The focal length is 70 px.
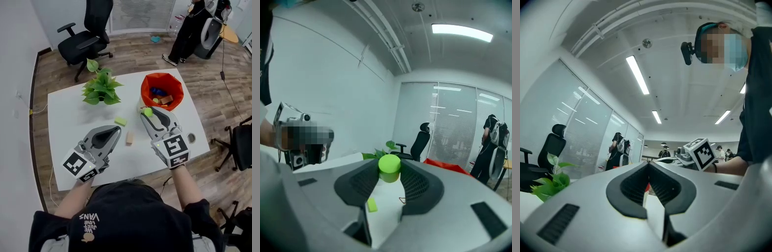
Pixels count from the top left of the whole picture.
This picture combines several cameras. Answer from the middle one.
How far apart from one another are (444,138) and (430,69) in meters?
2.00

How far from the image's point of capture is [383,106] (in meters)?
2.00

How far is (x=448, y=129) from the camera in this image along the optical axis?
1456mm

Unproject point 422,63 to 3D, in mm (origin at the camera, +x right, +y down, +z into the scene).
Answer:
(1107, -1953, 1723)

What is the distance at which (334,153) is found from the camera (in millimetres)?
1081

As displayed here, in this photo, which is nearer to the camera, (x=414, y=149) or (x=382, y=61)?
(x=414, y=149)

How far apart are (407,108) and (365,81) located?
4.235 ft

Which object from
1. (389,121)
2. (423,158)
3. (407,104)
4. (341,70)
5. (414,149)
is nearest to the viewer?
(341,70)

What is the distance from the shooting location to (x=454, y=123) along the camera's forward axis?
1372 millimetres

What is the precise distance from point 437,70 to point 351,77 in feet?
7.36

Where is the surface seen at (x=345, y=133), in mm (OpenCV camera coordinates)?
(-707, 127, 1211)

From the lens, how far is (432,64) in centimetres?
157.1

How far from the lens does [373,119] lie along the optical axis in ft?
5.79

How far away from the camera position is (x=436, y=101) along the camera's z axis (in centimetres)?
159.9

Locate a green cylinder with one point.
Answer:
(390, 166)

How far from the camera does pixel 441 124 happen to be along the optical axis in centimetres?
154.7

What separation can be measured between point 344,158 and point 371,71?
1.70 meters

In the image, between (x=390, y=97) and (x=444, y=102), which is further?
(x=390, y=97)
